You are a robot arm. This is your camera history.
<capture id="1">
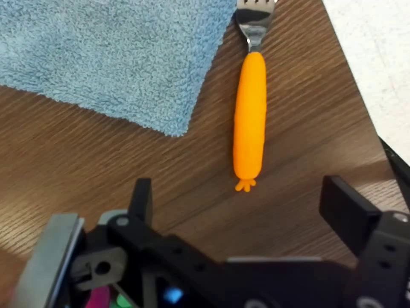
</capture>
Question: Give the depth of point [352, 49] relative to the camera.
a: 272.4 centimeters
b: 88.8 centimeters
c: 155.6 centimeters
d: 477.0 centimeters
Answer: b: 88.8 centimeters

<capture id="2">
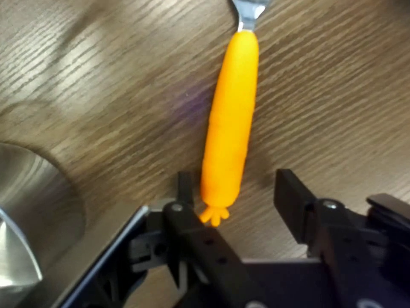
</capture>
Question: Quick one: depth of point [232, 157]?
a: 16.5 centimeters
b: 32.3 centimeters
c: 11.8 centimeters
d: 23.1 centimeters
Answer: a: 16.5 centimeters

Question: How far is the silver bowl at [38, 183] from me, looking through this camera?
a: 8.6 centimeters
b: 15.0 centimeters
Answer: b: 15.0 centimeters

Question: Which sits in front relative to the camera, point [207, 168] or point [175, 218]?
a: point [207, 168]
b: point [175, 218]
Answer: b: point [175, 218]

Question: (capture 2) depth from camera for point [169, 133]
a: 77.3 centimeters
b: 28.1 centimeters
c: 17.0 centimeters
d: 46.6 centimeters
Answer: c: 17.0 centimeters

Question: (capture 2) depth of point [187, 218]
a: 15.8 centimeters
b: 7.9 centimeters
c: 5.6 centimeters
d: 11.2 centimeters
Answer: d: 11.2 centimeters

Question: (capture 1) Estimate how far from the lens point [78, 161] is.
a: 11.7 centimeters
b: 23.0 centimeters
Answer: b: 23.0 centimeters

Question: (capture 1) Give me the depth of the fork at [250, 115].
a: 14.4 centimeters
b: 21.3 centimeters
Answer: b: 21.3 centimeters

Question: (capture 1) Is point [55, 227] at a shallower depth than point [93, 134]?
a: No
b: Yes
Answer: b: Yes

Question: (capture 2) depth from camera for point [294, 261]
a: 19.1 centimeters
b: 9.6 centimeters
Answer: b: 9.6 centimeters

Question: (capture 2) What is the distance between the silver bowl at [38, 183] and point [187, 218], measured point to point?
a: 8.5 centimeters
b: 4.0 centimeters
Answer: a: 8.5 centimeters

